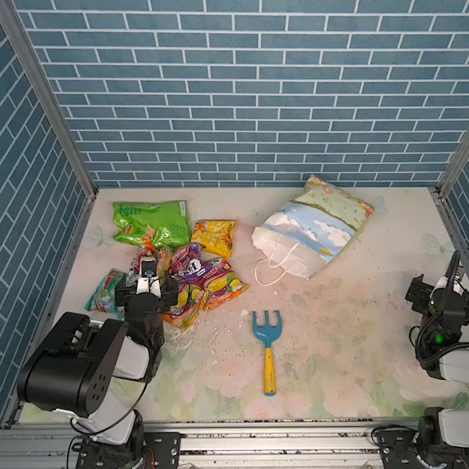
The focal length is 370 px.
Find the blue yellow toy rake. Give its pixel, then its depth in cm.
(268, 333), 89.6 cm
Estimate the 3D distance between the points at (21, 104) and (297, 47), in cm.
70.3
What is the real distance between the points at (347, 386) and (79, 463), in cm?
58.0
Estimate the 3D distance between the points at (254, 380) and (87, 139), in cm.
85.2
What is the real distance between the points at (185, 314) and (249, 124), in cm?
56.7
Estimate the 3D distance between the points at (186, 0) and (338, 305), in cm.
82.5
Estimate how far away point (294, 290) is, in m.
1.00
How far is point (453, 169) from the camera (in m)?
1.20
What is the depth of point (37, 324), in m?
0.98
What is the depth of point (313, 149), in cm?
116.9
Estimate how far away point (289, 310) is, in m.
0.96
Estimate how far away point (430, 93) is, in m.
1.02
